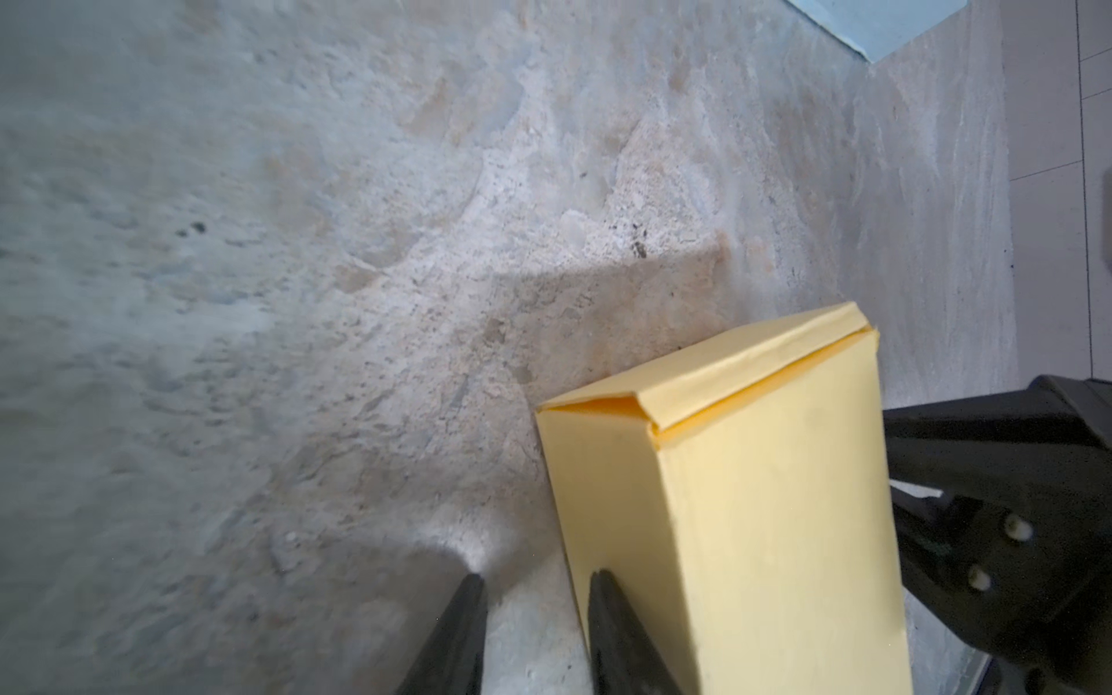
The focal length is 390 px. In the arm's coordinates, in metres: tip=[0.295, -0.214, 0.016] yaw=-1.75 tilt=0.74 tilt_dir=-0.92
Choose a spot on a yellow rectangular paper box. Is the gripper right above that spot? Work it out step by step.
Yellow rectangular paper box: pixel (774, 479)
Going straight down, the gripper lands at: (511, 576)
Offset right in the image ≈ 0.047 m
Offset up in the image ≈ 0.026 m
Image right, in the arm's axes = (cos(yaw), sin(yaw)) = (cos(-1.75), sin(-1.75)) = (-0.178, -0.984)
Image up, in the arm's axes = (-sin(yaw), cos(yaw)) = (0.984, -0.178)
Move = offset right × image right + offset up × image up = 0.047 × (-0.178, -0.984) + 0.026 × (0.984, -0.178) = (0.017, -0.051) m
New position = tip + move = (0.295, -0.214) + (0.017, -0.051) = (0.312, -0.265) m
Length of the move = √(0.017² + (-0.051)²) = 0.054 m
Lined up (within 0.02 m)? 0.054 ≥ 0.02, so no
